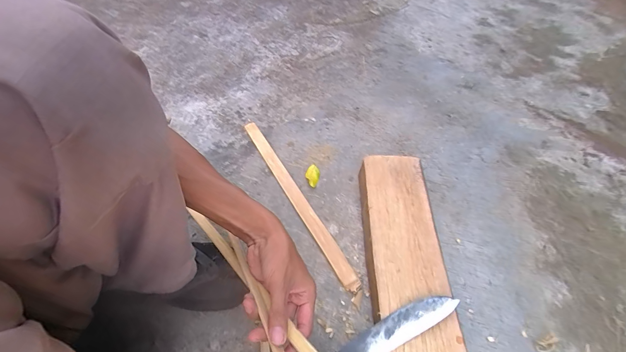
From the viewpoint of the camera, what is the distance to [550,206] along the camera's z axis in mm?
587

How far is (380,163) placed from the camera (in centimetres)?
58.0

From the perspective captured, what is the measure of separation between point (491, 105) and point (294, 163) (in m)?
0.528

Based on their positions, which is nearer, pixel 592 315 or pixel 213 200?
pixel 213 200

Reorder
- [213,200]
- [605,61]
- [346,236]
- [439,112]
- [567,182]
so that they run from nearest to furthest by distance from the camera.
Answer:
[213,200] < [346,236] < [567,182] < [439,112] < [605,61]

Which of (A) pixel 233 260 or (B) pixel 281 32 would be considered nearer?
(A) pixel 233 260

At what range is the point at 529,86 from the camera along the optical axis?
2.619 ft

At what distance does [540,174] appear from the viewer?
24.76 inches

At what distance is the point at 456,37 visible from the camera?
0.915 metres

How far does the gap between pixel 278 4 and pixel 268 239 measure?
933 mm

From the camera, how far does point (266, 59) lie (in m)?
0.852

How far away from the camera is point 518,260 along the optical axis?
52.9 cm

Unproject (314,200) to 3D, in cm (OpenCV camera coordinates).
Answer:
(0.2, 5.0, 60.3)

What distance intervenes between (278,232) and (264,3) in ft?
3.082

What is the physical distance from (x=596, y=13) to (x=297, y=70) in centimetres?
102.4

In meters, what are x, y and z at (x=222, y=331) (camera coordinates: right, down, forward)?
(-0.142, 0.243, 0.462)

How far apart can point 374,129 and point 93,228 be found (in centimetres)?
61.1

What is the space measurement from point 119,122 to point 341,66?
2.523 feet

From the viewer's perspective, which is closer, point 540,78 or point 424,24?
point 540,78

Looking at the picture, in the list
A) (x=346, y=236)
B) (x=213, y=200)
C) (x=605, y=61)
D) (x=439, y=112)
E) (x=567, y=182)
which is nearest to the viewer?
(x=213, y=200)

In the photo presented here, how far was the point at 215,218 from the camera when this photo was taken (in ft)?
1.251

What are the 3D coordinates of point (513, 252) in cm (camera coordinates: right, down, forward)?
(36.4, 14.0, 53.7)

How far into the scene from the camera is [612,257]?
52.6 cm
